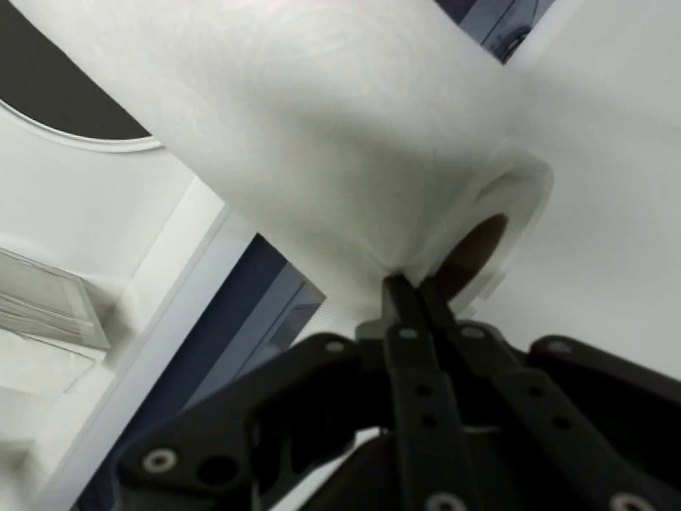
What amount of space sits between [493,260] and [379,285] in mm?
47

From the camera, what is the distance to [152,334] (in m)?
0.94

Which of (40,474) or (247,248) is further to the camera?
(40,474)

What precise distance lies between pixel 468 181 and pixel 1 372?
730 millimetres

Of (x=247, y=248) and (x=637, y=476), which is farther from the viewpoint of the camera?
(x=247, y=248)

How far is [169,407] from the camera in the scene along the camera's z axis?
1.10 m

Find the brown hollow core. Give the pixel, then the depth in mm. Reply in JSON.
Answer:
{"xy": [472, 256], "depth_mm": 192}

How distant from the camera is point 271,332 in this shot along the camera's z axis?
3.732 ft

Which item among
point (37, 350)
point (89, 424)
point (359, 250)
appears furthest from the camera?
point (89, 424)

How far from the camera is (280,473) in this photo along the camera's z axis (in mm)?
105

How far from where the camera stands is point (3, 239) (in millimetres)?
756

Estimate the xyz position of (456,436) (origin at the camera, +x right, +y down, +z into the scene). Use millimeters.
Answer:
(19, 30, 86)

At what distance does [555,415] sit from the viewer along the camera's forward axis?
0.09m

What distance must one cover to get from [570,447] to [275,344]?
3.694ft

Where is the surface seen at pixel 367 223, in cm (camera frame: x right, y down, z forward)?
(0.9, -1.1, 17.1)

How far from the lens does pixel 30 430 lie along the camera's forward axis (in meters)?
1.04

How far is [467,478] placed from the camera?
0.07 meters

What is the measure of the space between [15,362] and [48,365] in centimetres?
4.5
